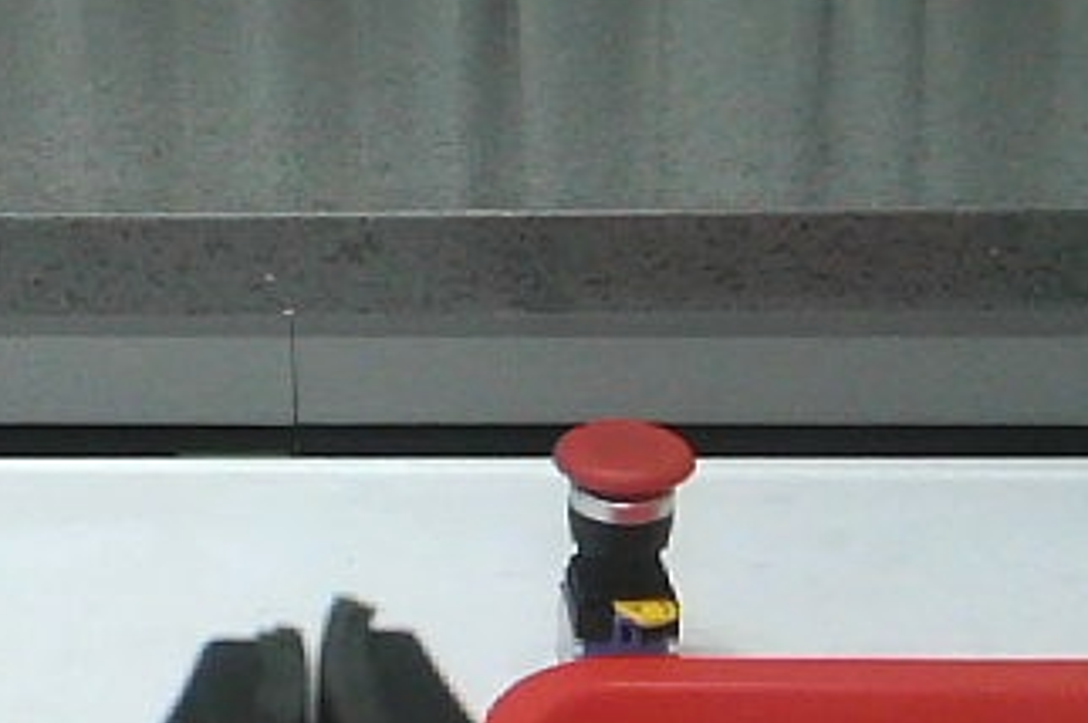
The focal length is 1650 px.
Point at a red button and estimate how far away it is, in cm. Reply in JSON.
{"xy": [609, 457], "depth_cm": 46.0}
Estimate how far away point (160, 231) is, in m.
0.615
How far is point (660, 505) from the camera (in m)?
0.458
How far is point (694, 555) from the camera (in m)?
0.565
